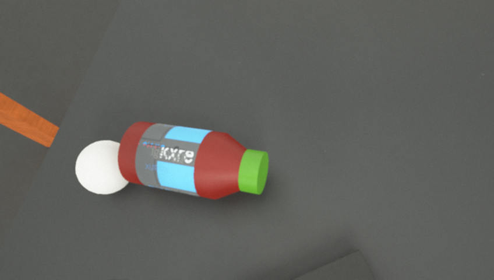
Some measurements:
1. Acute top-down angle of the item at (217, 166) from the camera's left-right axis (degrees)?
14
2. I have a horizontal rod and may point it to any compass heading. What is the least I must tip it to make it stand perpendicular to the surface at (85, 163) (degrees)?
78
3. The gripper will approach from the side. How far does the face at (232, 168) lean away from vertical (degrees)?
56
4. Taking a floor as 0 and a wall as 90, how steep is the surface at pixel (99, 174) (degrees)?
43
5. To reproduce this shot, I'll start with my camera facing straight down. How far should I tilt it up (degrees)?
27
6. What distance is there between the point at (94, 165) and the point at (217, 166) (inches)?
3.8
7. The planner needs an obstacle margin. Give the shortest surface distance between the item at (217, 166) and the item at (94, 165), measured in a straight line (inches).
0.2
